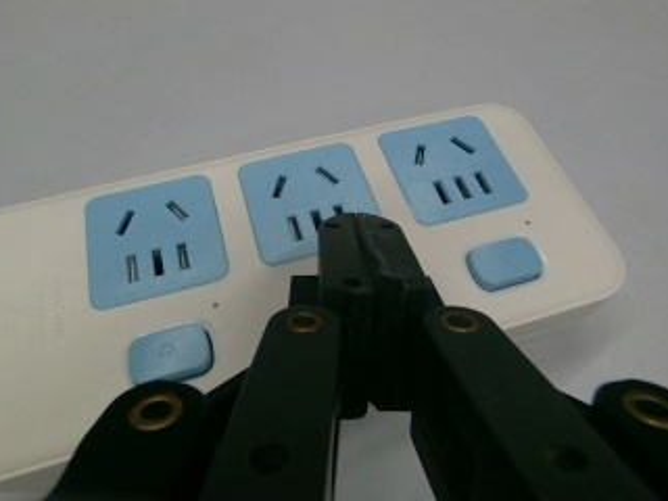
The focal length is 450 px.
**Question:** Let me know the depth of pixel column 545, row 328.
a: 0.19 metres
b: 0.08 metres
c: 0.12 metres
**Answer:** c

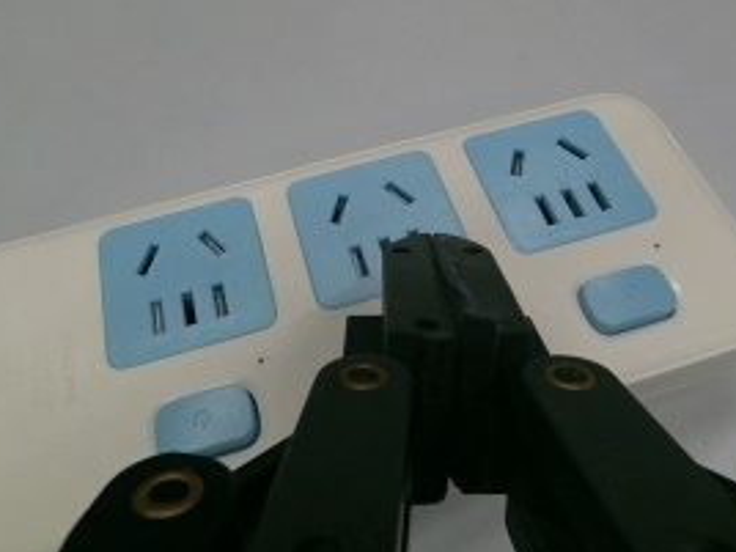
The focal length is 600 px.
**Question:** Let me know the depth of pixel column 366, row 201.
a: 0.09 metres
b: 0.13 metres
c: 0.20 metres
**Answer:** b

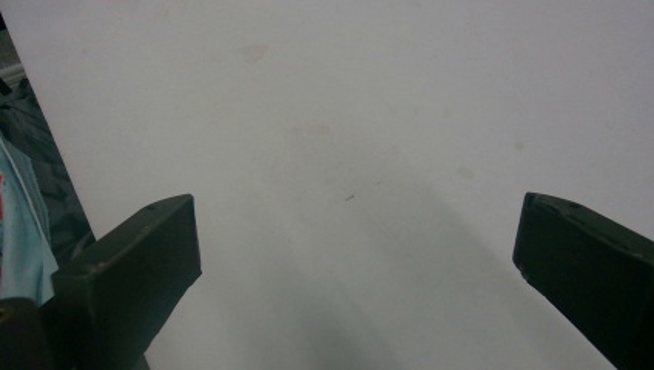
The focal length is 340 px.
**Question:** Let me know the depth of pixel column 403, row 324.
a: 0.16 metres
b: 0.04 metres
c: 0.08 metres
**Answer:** a

